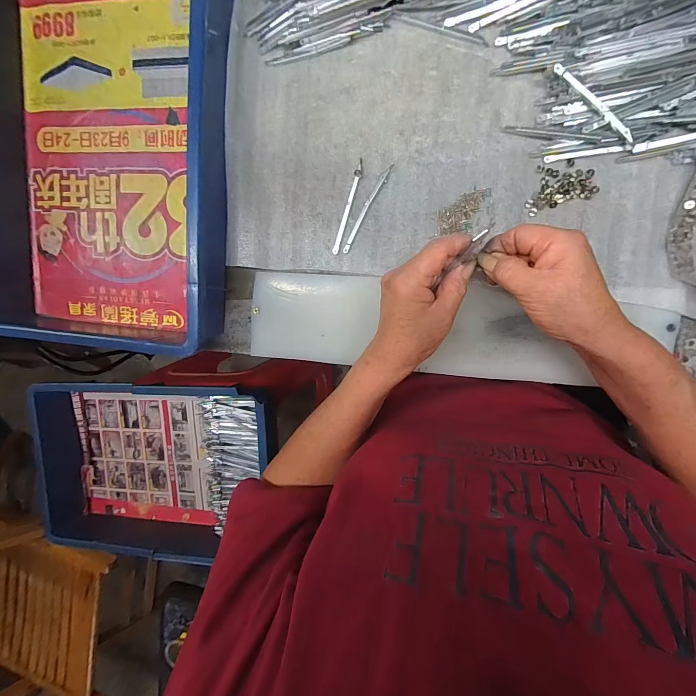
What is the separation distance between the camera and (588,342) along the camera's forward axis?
0.237m

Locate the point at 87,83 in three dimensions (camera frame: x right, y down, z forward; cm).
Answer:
(-28.3, -28.7, 37.1)

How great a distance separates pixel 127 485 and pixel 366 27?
0.757 metres

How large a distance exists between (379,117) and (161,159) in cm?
23.8

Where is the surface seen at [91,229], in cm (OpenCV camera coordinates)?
(-29.9, -13.8, 39.8)

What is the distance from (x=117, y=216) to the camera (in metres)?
0.390

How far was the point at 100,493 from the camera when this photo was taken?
0.631m

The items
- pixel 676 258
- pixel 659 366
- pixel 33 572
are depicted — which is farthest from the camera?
pixel 33 572

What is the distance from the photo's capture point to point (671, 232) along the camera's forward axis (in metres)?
0.297

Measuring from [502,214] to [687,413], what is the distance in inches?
8.34

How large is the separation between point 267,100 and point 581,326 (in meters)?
0.362

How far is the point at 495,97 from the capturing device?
315mm

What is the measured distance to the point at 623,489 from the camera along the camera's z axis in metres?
0.212

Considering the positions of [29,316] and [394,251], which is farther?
[29,316]

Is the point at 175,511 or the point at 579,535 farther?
the point at 175,511

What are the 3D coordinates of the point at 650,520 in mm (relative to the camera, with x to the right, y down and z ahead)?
(172, 98, 194)

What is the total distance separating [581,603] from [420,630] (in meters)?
0.078

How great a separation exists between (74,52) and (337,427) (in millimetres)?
489

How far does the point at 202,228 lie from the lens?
1.019ft

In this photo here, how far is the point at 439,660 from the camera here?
0.152 m

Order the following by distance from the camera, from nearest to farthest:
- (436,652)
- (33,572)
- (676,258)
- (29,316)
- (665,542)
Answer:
(436,652) → (665,542) → (676,258) → (29,316) → (33,572)

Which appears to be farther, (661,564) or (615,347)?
(615,347)

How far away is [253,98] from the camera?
351 millimetres
